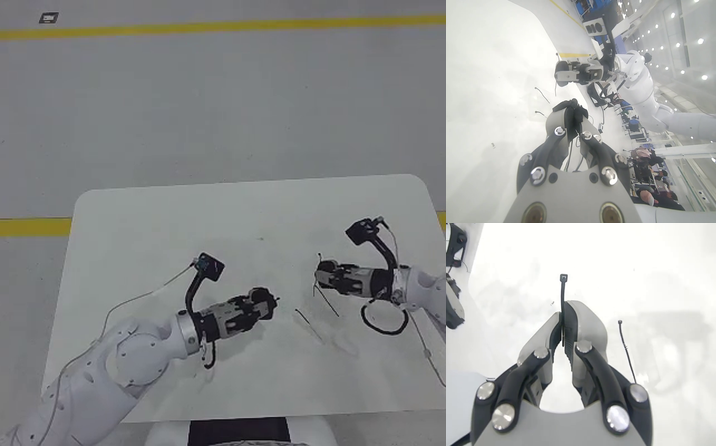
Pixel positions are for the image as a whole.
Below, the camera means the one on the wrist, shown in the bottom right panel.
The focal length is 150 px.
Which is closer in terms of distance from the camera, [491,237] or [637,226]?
[637,226]

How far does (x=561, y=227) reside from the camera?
0.277m

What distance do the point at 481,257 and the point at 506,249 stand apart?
0.581 feet

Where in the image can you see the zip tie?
(563, 289)

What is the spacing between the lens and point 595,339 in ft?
0.328

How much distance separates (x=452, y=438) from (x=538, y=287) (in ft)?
1.139

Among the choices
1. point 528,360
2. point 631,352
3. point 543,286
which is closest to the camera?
point 528,360

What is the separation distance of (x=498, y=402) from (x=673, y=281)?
22.5cm

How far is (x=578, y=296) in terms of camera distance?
0.894ft

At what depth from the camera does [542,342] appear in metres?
0.093

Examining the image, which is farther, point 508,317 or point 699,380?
point 508,317

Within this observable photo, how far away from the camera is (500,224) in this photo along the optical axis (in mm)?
397

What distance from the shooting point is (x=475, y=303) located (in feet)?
1.685

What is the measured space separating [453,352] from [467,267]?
1563 millimetres

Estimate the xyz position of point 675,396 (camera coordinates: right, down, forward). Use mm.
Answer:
(112, 72, 215)

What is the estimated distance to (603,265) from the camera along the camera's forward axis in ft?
0.794

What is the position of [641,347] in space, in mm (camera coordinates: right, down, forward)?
(83, 16, 227)

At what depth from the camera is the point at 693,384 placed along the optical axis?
204 mm
